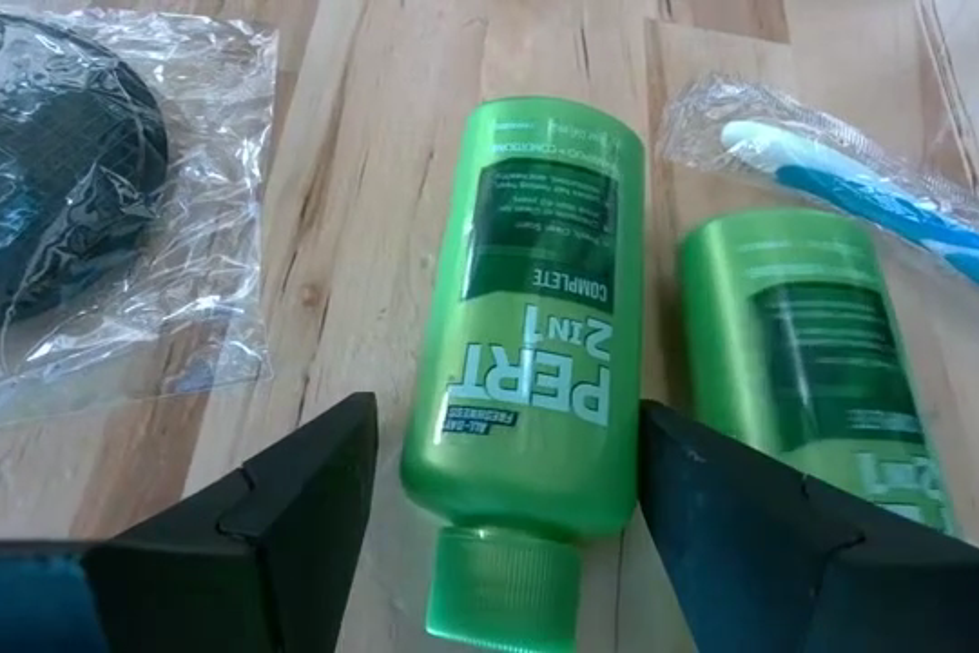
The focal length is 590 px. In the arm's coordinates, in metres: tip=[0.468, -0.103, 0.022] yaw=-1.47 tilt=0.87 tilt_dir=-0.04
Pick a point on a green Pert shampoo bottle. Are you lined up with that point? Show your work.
Green Pert shampoo bottle: pixel (524, 423)
Going straight down, the gripper lands at: (503, 433)
Error right in the image ≈ -0.001 m
Error up in the image ≈ -0.005 m
Image right, in the arm's axes = (cos(yaw), sin(yaw)) = (cos(-1.47), sin(-1.47)) = (0.101, -0.995)
Image up, in the arm's axes = (-sin(yaw), cos(yaw)) = (0.995, 0.101)
Move = error right × image right + error up × image up = -0.001 × (0.101, -0.995) + (-0.005) × (0.995, 0.101) = (-0.005, 0.000) m
New position = tip + move = (0.468, -0.103) + (-0.005, 0.000) = (0.463, -0.103) m
Distance to move = √((-0.005)² + 0.000²) = 0.005 m
Lined up (within 0.02 m)? 0.005 < 0.02, so yes
